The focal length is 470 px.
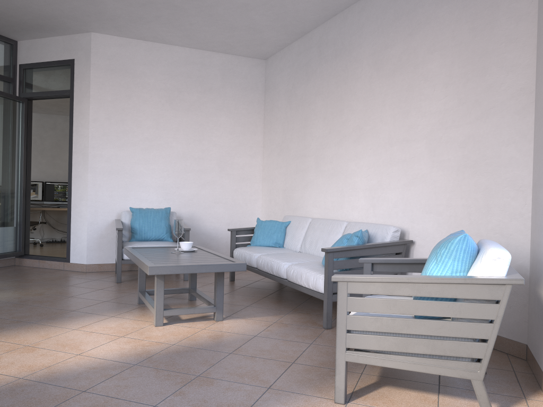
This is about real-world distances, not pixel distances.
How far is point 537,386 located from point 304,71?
411 cm

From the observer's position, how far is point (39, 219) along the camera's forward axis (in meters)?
9.82

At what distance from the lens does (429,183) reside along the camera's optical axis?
3663mm

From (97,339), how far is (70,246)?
3.04 meters

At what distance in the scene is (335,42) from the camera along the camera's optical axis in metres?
4.94

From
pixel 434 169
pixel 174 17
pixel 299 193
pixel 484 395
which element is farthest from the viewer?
pixel 299 193

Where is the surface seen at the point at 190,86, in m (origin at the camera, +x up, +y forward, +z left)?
(1.54, 6.18, 1.07)

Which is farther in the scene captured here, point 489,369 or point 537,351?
point 489,369

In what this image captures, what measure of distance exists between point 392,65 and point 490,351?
9.18 ft

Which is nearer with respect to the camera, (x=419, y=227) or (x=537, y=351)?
(x=537, y=351)

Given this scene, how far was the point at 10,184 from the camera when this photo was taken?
5.83 m

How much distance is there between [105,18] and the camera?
205 inches

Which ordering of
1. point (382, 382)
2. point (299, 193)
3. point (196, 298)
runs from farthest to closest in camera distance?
point (299, 193), point (196, 298), point (382, 382)

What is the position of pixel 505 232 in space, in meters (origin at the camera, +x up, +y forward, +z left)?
(-0.19, 3.04, -1.51)

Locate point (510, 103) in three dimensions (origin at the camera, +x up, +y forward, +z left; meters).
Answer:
(0.64, 3.02, -1.54)

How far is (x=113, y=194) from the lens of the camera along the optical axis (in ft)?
19.0

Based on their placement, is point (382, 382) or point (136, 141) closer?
point (382, 382)

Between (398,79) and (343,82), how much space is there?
862 millimetres

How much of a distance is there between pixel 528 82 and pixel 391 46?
147 cm

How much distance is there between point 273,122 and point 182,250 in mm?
2804

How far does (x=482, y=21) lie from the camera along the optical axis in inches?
127

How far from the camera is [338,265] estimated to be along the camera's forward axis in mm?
3493

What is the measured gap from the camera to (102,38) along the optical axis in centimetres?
571
